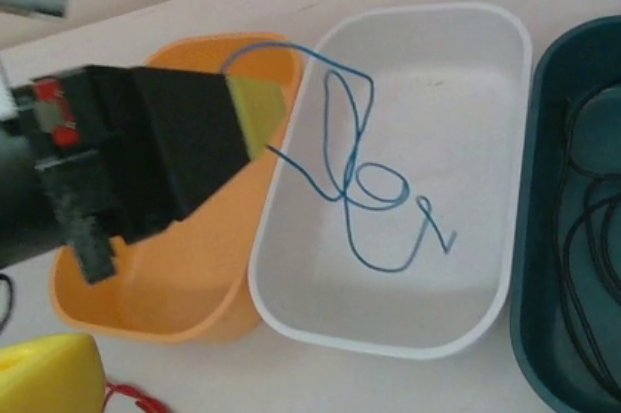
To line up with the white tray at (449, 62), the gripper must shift right.
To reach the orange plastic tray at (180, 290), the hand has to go left.
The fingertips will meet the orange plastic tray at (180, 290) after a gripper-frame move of 16.1 centimeters left, 22.2 centimeters down and 28.5 centimeters forward.
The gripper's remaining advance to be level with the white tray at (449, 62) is 37.7 centimeters.
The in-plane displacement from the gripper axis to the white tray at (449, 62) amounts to 4.8 centimeters right and 6.7 centimeters down.
